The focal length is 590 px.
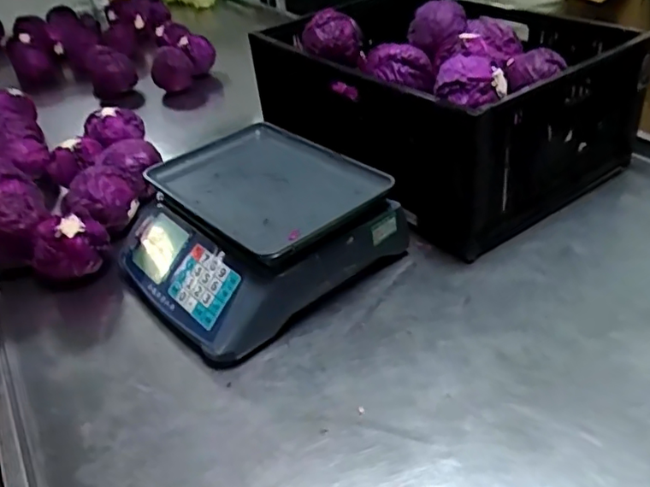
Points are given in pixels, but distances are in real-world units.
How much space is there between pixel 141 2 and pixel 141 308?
1121 millimetres

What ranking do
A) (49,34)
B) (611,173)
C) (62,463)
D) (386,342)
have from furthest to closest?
(49,34), (611,173), (386,342), (62,463)

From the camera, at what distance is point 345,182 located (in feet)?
2.70

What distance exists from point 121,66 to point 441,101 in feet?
2.95

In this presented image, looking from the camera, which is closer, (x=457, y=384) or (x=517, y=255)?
(x=457, y=384)

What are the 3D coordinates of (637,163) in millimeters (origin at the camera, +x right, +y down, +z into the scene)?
(556, -142, 1046)

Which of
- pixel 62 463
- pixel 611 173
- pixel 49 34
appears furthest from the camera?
pixel 49 34

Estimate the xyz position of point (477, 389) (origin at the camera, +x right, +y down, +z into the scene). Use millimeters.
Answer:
(177, 169, 681)

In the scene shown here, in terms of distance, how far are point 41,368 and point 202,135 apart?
2.234 ft

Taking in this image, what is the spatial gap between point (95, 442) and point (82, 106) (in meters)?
1.11

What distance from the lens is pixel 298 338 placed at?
2.565 ft

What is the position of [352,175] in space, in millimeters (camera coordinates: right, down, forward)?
(40, -97, 841)

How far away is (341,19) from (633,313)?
67.0cm

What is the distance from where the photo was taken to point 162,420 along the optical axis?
697 mm

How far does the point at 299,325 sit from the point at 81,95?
3.544 ft

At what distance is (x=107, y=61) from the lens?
140.9 centimetres

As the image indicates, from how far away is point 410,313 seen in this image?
79.9cm

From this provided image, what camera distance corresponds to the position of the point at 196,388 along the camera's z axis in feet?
2.38

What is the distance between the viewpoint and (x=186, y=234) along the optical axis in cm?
82.8

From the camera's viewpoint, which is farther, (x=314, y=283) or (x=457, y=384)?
(x=314, y=283)

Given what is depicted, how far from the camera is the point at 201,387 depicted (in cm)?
72.8

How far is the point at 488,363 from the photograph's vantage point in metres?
0.71
